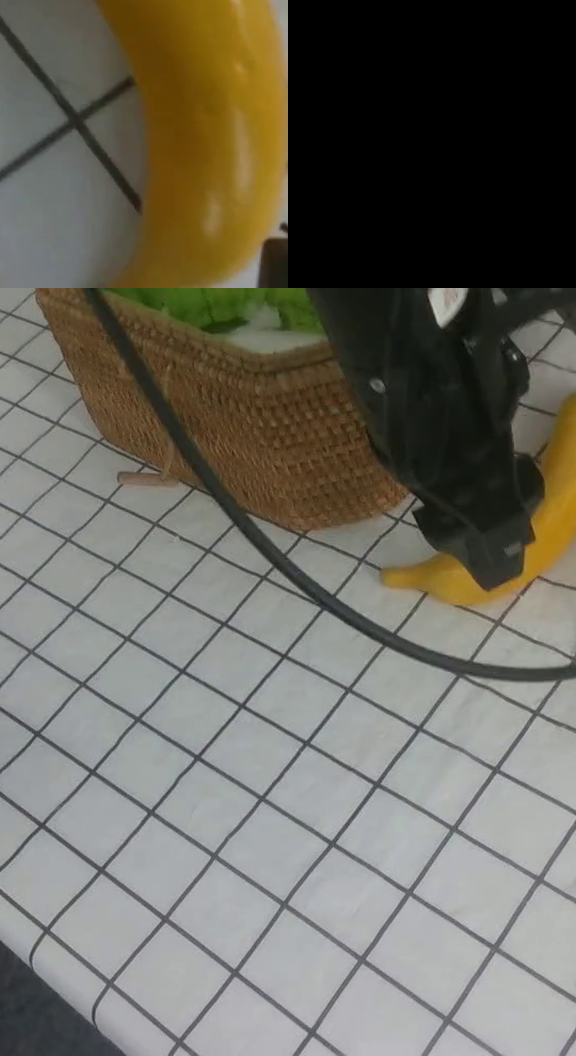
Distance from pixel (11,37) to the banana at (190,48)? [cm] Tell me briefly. ~5.3 cm
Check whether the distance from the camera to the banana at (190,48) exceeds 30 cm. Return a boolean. False
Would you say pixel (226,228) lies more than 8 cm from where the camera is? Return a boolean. True
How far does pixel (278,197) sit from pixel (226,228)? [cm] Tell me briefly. approx 1.3 cm
